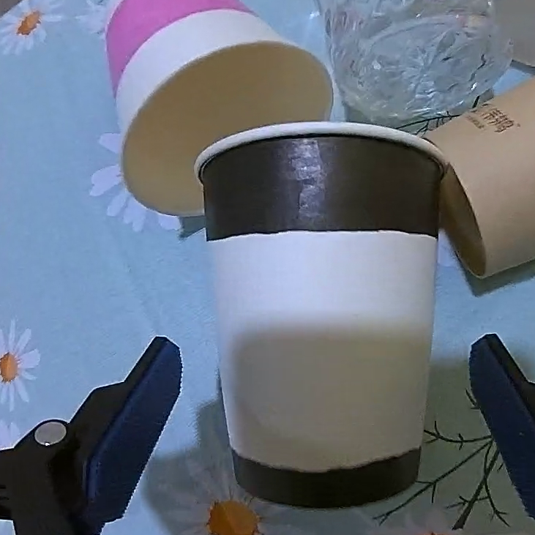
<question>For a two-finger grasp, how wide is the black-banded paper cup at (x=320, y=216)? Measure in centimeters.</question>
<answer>5.5cm</answer>
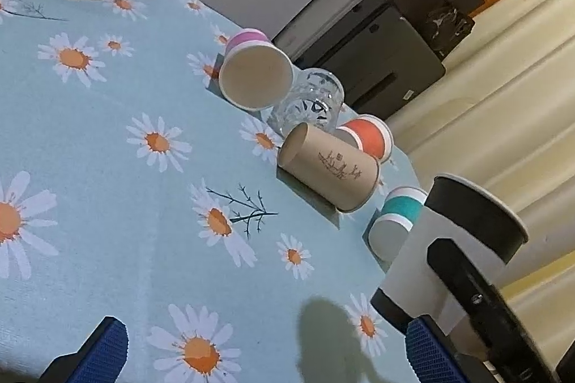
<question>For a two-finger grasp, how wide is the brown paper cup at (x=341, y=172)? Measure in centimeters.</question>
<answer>5.7cm</answer>
